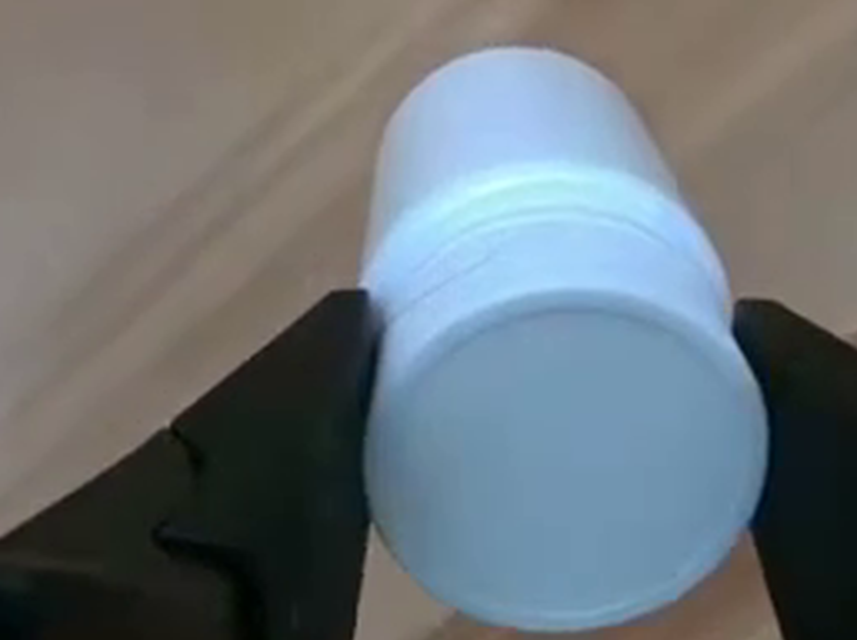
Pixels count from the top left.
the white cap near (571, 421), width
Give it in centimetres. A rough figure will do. 3 centimetres
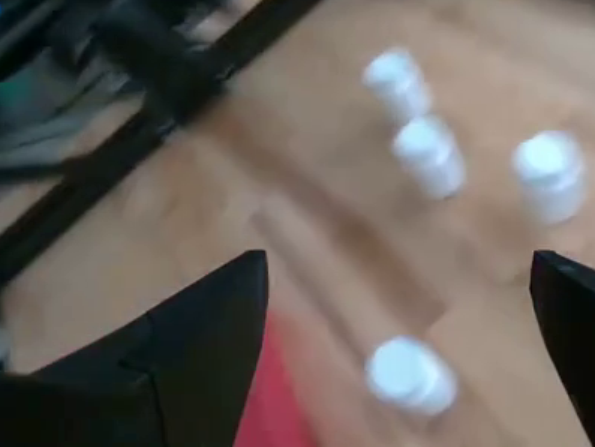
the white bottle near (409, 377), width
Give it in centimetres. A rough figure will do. 4 centimetres
